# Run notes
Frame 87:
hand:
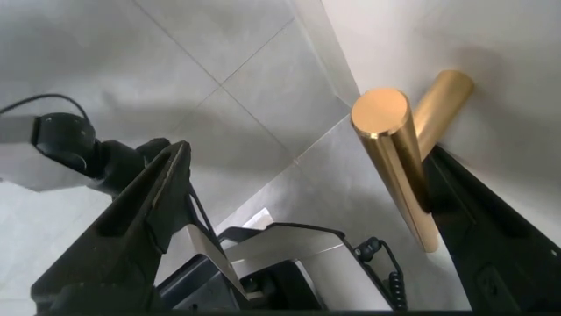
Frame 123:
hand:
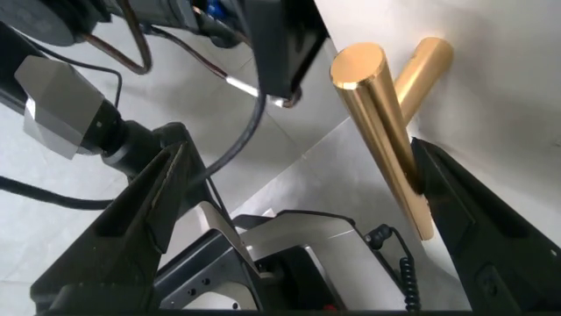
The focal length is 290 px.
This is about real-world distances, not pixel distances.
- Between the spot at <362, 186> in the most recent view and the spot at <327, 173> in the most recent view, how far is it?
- My estimate is 12.2 cm.
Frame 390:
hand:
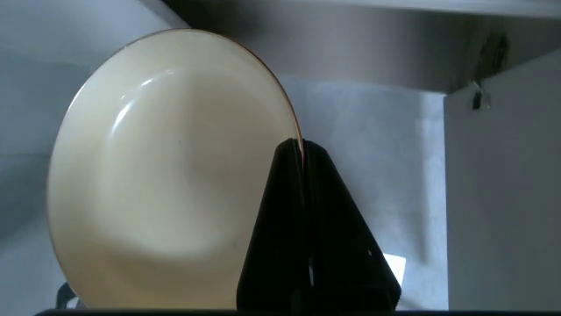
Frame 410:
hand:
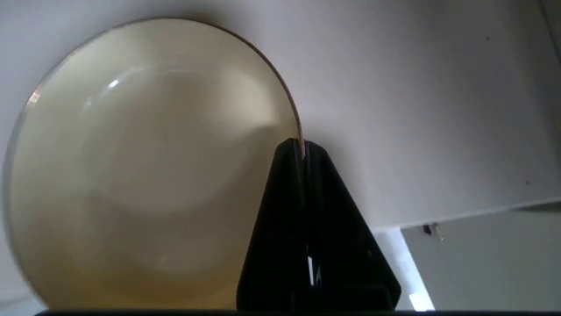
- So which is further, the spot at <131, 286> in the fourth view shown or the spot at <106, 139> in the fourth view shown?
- The spot at <106, 139> in the fourth view shown, it's more distant.
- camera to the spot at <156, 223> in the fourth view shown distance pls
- I'd say 17.8 cm.
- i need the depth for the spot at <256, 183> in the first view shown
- About 95.5 cm from the camera.
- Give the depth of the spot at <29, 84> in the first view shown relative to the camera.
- About 50.8 cm.
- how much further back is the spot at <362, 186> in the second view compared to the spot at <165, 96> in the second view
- The spot at <362, 186> in the second view sits 12.8 cm further back.
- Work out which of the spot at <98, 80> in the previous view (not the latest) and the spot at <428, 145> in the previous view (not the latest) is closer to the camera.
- The spot at <98, 80> in the previous view (not the latest) is nearer.
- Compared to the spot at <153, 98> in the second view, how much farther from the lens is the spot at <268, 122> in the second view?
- Approximately 17.5 cm.
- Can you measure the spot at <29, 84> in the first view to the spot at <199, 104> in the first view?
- ~31.1 cm
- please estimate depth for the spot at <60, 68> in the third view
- I'd estimate 65.1 cm.
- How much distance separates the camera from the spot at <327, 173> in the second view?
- Its depth is about 86.7 cm.
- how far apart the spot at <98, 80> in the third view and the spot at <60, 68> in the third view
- Approximately 63.4 cm.
